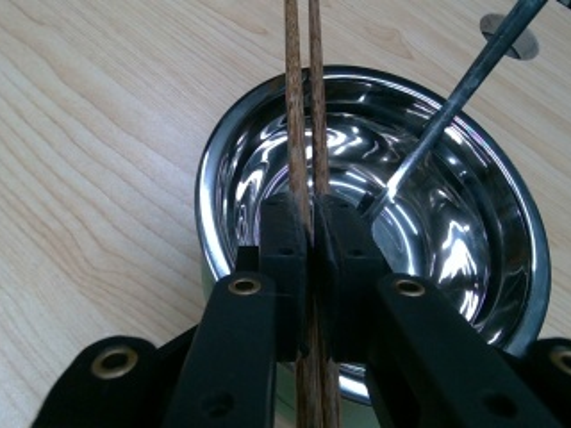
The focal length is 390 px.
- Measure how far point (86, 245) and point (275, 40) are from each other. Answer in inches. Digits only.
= 6.6
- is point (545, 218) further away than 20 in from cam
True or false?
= false
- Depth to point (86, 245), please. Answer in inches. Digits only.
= 6.5
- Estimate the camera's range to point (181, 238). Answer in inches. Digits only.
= 6.9
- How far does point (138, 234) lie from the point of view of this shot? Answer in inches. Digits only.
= 6.8
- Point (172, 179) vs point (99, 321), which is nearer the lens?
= point (99, 321)
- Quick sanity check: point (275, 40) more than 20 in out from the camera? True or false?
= false
